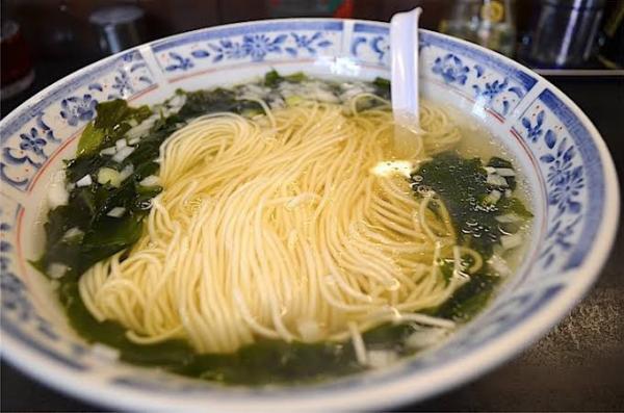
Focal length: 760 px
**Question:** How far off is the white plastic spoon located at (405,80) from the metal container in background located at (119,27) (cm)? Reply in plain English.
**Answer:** Taking depth into account, the metal container in background located at (119,27) and the white plastic spoon located at (405,80) are 16.5 centimetres apart.

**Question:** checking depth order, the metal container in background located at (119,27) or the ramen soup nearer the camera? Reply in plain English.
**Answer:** For the metal container in background located at (119,27) versus the ramen soup, closer to the camera is the ramen soup.

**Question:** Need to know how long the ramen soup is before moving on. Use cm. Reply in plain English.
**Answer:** Physically, the ramen soup is about 18.2 centimetres in length.

